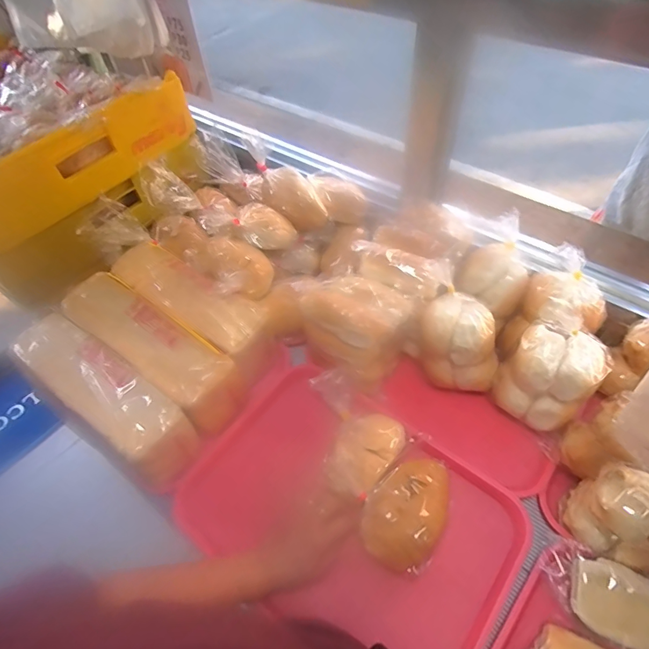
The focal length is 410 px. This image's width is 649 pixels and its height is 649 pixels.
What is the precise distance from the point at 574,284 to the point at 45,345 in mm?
774

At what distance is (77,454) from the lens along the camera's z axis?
1481 millimetres

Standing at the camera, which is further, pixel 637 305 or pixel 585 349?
pixel 637 305

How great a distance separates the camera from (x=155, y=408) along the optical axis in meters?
0.542

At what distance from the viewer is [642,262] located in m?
0.680

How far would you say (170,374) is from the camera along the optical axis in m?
0.573

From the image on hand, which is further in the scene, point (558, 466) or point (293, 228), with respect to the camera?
point (293, 228)

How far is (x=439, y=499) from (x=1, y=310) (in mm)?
2076

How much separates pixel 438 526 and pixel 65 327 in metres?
0.598

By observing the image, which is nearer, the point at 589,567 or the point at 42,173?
the point at 589,567

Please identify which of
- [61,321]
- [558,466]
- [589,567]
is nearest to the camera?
[589,567]

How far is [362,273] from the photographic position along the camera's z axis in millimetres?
623

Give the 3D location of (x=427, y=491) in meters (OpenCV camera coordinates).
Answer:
(0.129, 0.209, 0.514)

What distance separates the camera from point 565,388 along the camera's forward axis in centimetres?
52.7

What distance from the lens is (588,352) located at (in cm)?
52.0

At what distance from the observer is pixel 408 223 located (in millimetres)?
658

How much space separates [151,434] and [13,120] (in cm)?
63.4

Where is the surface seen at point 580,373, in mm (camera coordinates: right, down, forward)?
(320, 61, 515)

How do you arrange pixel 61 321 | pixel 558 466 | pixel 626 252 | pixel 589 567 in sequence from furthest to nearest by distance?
pixel 626 252 > pixel 61 321 > pixel 558 466 > pixel 589 567

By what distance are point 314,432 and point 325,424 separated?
21mm

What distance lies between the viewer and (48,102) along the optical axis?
2.473ft

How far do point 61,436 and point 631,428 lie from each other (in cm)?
166.9

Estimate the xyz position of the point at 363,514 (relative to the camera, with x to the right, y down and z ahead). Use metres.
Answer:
(0.050, 0.240, 0.520)
